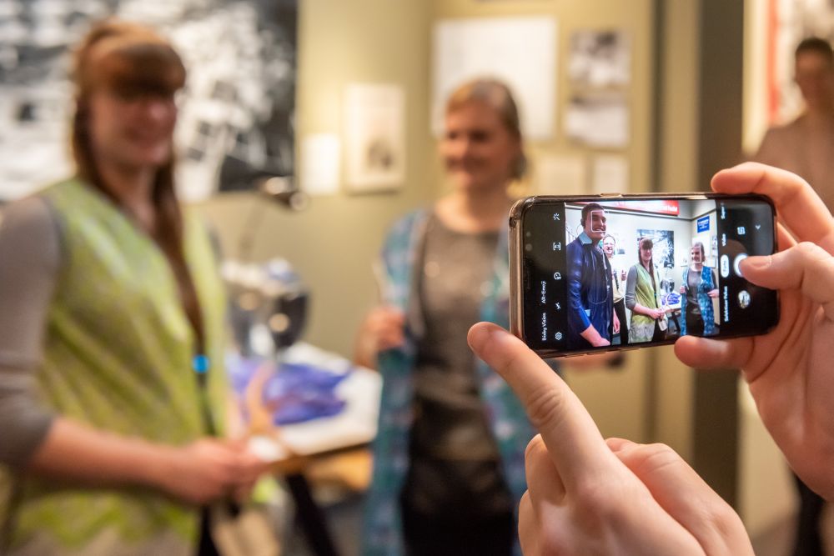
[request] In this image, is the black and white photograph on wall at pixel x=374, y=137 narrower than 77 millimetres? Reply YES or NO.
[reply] NO
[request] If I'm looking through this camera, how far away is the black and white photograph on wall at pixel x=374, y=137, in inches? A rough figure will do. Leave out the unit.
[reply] 123
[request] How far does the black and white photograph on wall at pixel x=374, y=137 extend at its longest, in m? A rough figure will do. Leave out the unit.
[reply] 0.28
